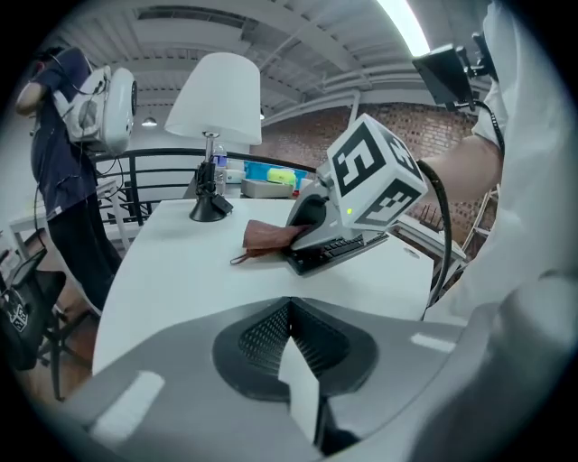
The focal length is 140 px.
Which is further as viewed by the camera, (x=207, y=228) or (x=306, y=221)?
(x=207, y=228)

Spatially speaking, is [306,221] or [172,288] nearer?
[172,288]

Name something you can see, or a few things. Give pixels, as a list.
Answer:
- lamp shade (217, 98)
- ceiling strip light (403, 25)

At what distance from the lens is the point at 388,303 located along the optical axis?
174mm

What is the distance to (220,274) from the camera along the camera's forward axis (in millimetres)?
172

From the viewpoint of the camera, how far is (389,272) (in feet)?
0.828

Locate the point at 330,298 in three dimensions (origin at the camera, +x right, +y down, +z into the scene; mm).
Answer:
(56, 93, 173)

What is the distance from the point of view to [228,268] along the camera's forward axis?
18.6 centimetres

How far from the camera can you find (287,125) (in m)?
3.411

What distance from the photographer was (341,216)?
11.7 centimetres

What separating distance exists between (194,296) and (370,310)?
23.0cm

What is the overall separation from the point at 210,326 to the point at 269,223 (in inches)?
12.04

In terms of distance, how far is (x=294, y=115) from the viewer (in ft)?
10.171

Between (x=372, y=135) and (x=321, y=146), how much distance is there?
3104 millimetres

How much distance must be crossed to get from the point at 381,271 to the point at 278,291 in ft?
0.748

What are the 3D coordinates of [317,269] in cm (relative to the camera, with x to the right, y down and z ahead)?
(4.7, 6.4, 21.9)

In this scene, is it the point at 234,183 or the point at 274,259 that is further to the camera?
the point at 234,183

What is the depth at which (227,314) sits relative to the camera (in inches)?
2.81
